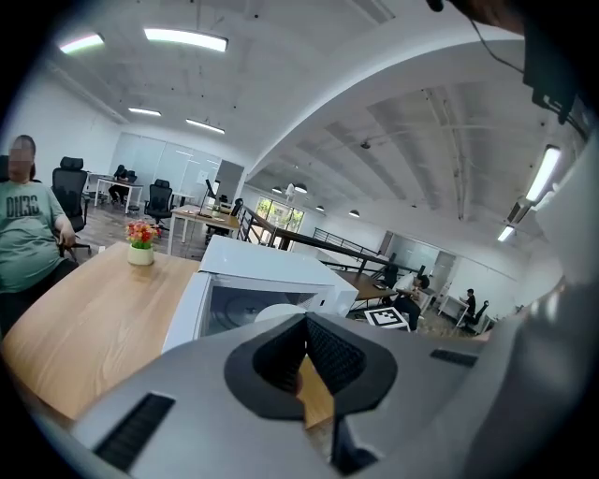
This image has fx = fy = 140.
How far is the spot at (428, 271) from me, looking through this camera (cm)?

Somewhere near 442.8 cm.

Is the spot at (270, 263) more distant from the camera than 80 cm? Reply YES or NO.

NO

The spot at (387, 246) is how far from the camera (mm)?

Estimated at 5415 mm.

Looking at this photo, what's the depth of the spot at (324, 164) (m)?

Roughly 4.356 m.

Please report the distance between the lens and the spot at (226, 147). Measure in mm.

The camera is 3839 mm from the spot at (226, 147).

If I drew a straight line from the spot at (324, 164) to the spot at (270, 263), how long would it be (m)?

They're about 4.861 m apart.

